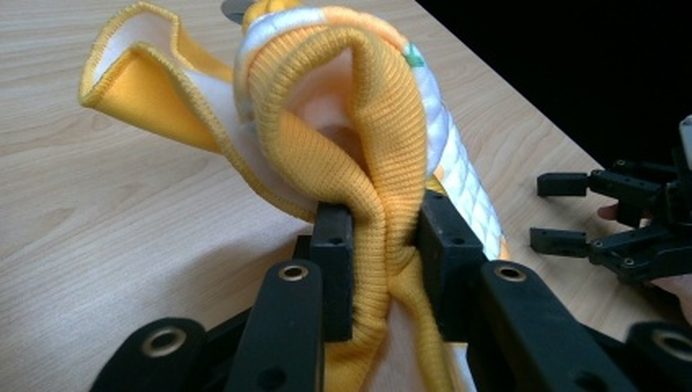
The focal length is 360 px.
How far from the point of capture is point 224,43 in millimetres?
318

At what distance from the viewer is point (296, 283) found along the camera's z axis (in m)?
0.068

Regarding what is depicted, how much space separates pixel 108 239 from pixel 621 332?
374mm

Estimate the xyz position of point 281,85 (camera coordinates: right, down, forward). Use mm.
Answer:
(-14, -24, 77)

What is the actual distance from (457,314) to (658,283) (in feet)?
0.976

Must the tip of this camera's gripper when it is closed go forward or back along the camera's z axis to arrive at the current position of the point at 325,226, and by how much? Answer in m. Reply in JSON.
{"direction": "back", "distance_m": 0.030}

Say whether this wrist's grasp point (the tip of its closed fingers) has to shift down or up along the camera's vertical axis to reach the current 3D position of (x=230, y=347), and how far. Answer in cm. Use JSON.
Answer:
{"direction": "down", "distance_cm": 2.1}

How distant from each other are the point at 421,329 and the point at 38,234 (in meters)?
0.214

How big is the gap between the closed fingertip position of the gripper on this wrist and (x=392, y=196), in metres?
0.023

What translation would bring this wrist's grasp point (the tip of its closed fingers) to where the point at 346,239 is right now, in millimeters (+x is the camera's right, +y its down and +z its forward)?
(-9, 2, -36)

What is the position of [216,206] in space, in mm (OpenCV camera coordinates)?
(-85, 7, 230)

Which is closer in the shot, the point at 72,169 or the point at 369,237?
the point at 369,237

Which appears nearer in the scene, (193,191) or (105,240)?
(105,240)

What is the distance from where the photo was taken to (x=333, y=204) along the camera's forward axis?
0.094 meters

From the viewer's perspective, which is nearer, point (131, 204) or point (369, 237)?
point (369, 237)

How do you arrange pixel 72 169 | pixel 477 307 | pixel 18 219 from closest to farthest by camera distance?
pixel 477 307 → pixel 18 219 → pixel 72 169

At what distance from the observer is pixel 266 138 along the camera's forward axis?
0.275 feet

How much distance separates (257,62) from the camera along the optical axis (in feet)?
0.272

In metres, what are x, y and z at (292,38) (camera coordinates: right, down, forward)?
(-0.012, -0.037, 0.082)

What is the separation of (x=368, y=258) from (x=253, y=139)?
45 millimetres

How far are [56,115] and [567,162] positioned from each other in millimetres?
461

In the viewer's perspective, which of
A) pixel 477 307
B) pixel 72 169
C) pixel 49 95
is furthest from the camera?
pixel 49 95

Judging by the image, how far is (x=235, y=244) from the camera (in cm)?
22.1

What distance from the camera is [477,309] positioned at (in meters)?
0.074

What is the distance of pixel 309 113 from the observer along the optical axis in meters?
0.091

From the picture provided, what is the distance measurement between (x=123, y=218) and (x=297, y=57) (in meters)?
0.185

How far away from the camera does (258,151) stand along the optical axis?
0.323ft
